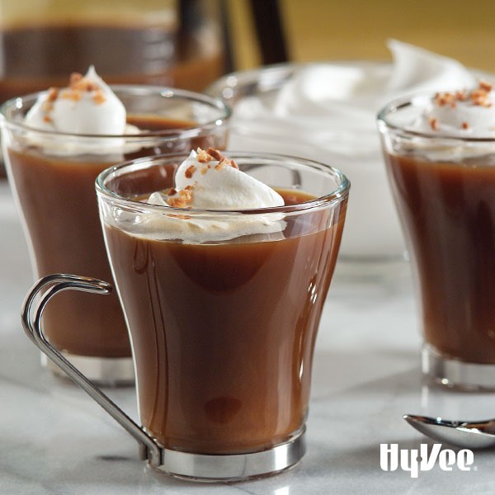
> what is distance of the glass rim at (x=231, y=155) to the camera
~54.5 cm
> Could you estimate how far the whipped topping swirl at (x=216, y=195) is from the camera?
~50.3 cm
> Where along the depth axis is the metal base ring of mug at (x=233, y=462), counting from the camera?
~51.4 cm
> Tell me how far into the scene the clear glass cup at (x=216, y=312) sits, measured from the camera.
~49.7 cm
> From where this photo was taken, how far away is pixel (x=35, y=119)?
~59.0 cm
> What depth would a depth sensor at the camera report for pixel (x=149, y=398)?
~52.3 cm
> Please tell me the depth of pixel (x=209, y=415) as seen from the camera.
~51.0 cm
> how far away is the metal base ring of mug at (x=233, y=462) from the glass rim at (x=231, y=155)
~10.8 cm
